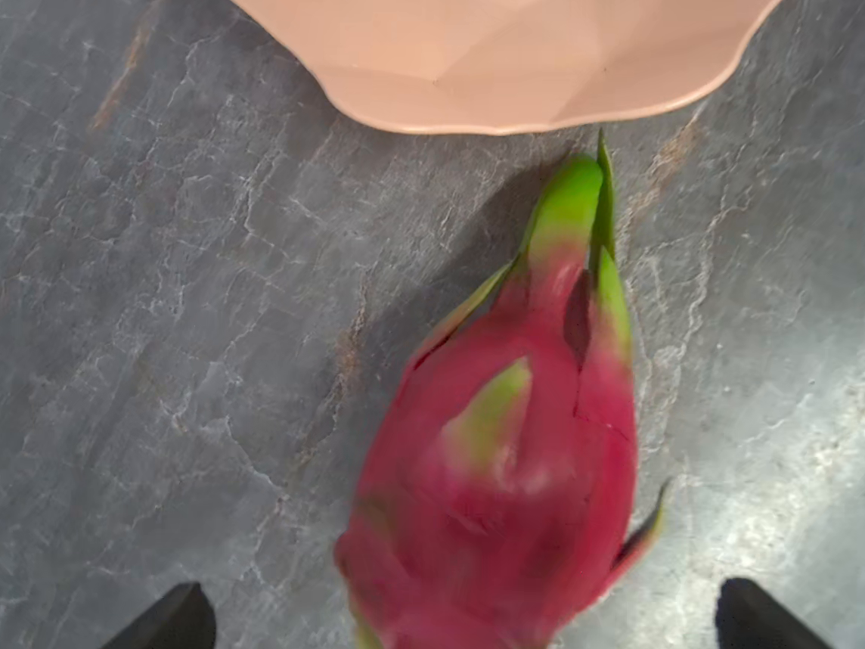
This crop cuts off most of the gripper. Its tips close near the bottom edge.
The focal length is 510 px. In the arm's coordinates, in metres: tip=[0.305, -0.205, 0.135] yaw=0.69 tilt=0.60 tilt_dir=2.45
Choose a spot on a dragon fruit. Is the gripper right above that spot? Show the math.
Dragon fruit: pixel (478, 548)
Going straight down, the gripper lands at: (467, 550)
Gap right in the picture ≈ 0.003 m
Gap up in the picture ≈ 0.000 m
Picture right, in the arm's axes = (cos(yaw), sin(yaw)) = (cos(0.69), sin(0.69)) = (0.771, 0.637)
Picture up, in the arm's axes = (-sin(yaw), cos(yaw)) = (-0.637, 0.771)
Move = gap right * picture right + gap up * picture up = 0.003 * (0.771, 0.637) + 0.000 * (-0.637, 0.771) = (0.002, 0.002) m
Goal = tip + move = (0.305, -0.205) + (0.002, 0.002) = (0.307, -0.203) m
Distance to move = sqrt(0.002^2 + 0.002^2) = 0.003 m
Lined up (within 0.02 m)? 0.003 < 0.02, so yes
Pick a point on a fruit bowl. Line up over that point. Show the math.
Fruit bowl: pixel (472, 3)
Going straight down, the gripper lands at: (467, 550)
Gap right in the picture ≈ 0.000 m
Gap up in the picture ≈ 0.197 m
Picture right, in the arm's axes = (cos(yaw), sin(yaw)) = (cos(0.69), sin(0.69)) = (0.771, 0.637)
Picture up, in the arm's axes = (-sin(yaw), cos(yaw)) = (-0.637, 0.771)
Move = gap right * picture right + gap up * picture up = 0.000 * (0.771, 0.637) + 0.197 * (-0.637, 0.771) = (-0.125, 0.152) m
Goal = tip + move = (0.305, -0.205) + (-0.125, 0.152) = (0.180, -0.053) m
Distance to move = sqrt((-0.125)^2 + 0.152^2) = 0.197 m
Already lined up (within 0.02 m)? 0.197 >= 0.02, so no
